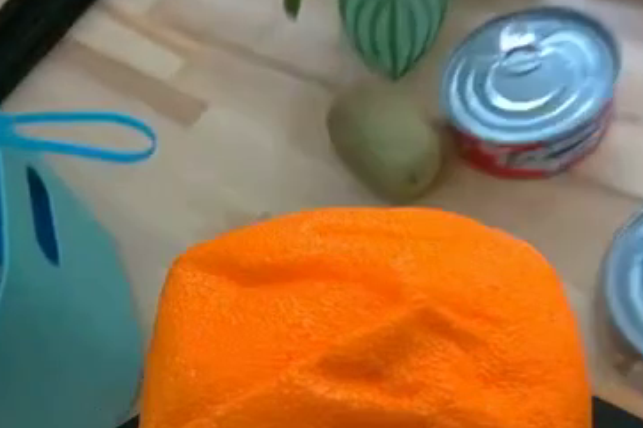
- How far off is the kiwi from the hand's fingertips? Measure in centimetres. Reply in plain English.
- From the end effector fingertips to the kiwi it is 20.4cm.
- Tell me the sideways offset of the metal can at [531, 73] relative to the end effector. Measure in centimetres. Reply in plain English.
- The TCP must translate sideways to align with the metal can at [531, 73], by 9.1cm to the right.
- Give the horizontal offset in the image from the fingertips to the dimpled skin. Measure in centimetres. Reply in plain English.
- To line the gripper up with the dimpled skin, it needs to move 0.6cm to the left.
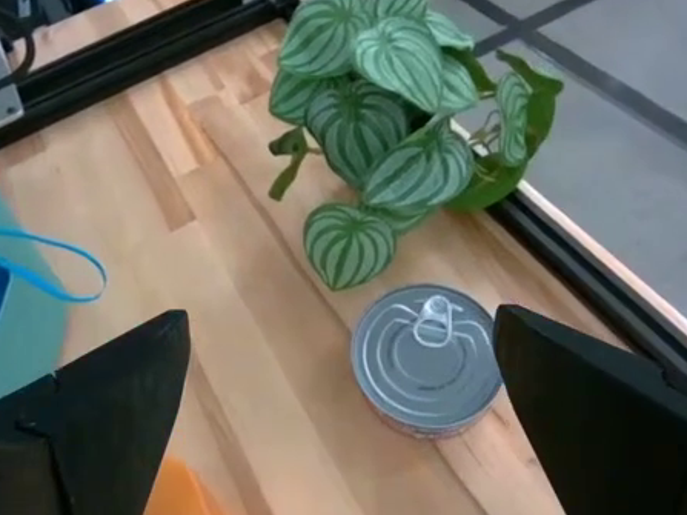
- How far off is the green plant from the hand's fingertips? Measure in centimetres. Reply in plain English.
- From the end effector fingertips to the green plant it is 19.1cm.
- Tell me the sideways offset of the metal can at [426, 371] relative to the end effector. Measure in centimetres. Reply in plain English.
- The TCP must translate sideways to align with the metal can at [426, 371], by 5.6cm to the right.
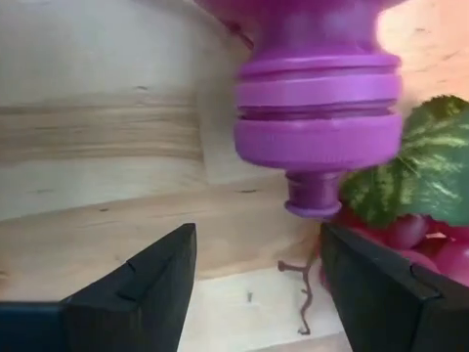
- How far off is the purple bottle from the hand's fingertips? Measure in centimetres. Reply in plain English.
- From the end effector fingertips to the purple bottle it is 4.8cm.
